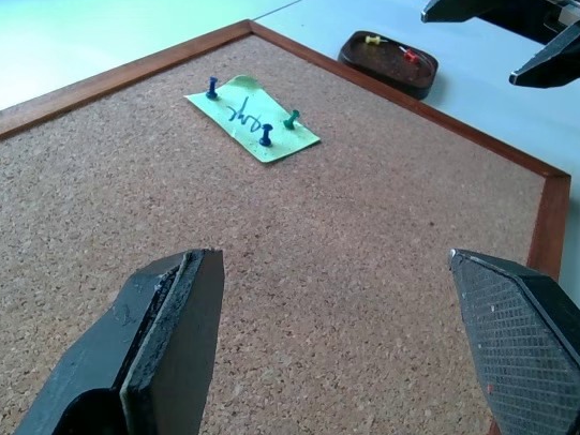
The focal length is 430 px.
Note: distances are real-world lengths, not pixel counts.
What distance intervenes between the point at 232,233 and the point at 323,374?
80 millimetres

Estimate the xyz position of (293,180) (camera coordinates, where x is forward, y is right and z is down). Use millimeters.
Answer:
(242, 2, -21)

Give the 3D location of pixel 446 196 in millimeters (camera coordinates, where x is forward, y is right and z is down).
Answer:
(265, 98, -13)

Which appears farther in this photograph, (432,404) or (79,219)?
(79,219)

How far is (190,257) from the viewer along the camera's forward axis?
0.284ft

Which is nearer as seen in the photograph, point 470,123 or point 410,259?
point 410,259

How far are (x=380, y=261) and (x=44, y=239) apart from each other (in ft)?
0.51

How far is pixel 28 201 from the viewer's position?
0.19 metres

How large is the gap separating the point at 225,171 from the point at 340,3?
388mm

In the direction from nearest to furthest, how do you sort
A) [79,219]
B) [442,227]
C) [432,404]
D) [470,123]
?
1. [432,404]
2. [79,219]
3. [442,227]
4. [470,123]

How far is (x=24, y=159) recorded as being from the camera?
0.21 metres

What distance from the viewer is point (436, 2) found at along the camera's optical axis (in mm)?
224

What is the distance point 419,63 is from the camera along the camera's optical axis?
0.41 meters

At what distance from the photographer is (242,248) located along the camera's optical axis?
19.9 centimetres

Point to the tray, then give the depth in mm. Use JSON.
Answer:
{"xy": [387, 78], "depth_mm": 374}

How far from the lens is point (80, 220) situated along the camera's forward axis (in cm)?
18.9

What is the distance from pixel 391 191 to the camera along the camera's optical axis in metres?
0.26
